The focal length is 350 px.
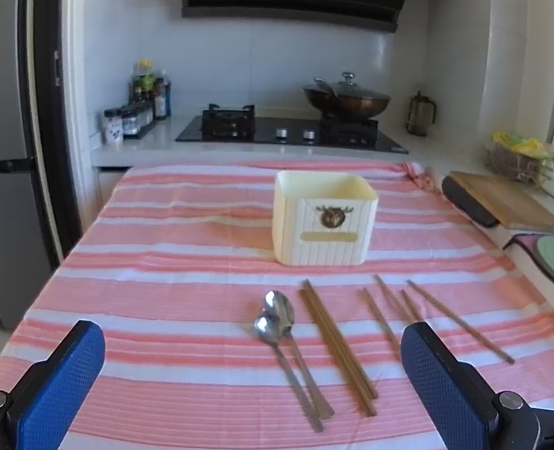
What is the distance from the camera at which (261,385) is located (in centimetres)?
37.0

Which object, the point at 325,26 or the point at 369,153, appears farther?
the point at 325,26

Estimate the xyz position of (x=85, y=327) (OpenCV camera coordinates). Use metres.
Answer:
(-0.060, 0.032, 0.096)

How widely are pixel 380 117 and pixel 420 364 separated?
5.208 feet

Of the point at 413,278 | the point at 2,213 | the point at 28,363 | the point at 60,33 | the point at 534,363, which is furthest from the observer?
the point at 2,213

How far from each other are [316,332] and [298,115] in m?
1.215

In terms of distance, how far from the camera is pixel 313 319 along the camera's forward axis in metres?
0.478

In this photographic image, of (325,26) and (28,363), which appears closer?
(28,363)

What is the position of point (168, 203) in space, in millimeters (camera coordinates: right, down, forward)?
(-247, -49, 774)

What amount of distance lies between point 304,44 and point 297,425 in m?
1.431

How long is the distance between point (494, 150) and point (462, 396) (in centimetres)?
120.3

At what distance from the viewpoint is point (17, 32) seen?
2.248 ft

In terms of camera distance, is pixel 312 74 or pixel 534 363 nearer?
pixel 534 363

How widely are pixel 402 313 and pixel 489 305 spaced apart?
0.175m

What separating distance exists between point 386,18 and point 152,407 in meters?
1.513

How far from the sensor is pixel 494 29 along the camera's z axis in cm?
89.8

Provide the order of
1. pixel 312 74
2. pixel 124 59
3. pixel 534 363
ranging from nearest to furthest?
pixel 534 363
pixel 124 59
pixel 312 74

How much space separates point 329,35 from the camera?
1.348m

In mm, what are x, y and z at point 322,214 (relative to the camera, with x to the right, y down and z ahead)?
(70, -16, 547)

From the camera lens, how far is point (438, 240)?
2.275 feet

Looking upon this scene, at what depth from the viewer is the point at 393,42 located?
1.367 meters

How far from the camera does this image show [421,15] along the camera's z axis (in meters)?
1.305

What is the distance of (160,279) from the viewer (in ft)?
1.721
